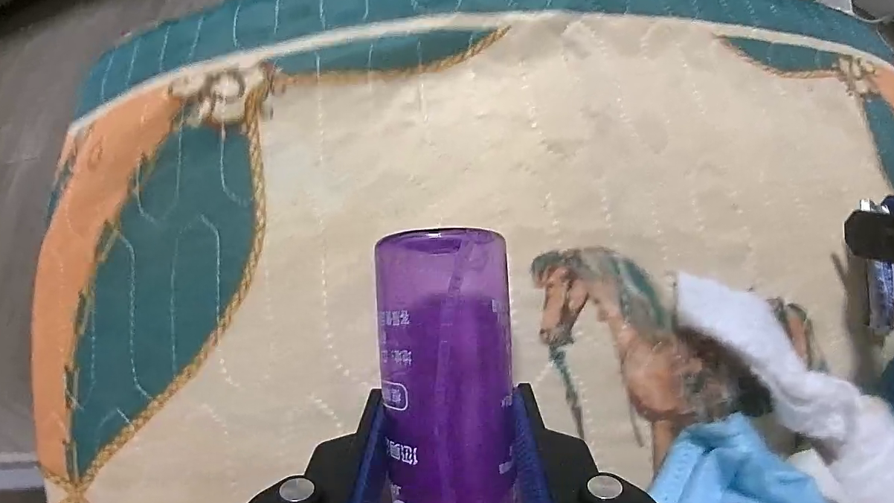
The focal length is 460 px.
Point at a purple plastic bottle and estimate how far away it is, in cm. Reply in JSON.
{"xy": [442, 280], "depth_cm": 10.1}
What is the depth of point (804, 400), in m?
0.111
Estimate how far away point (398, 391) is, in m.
0.104
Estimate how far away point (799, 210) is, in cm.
14.9
